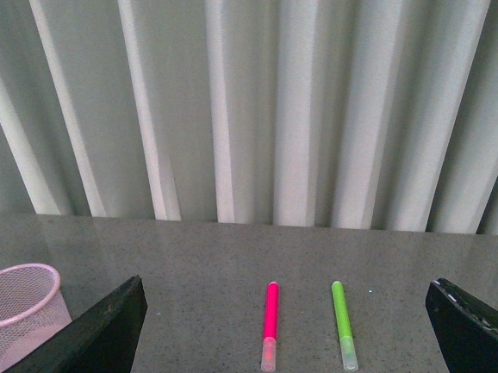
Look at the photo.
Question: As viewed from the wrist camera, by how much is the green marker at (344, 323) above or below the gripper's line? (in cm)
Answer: Down 26.2cm

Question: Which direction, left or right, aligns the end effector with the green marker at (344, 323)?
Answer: Right

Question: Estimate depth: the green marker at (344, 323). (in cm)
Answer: Roughly 42.2cm

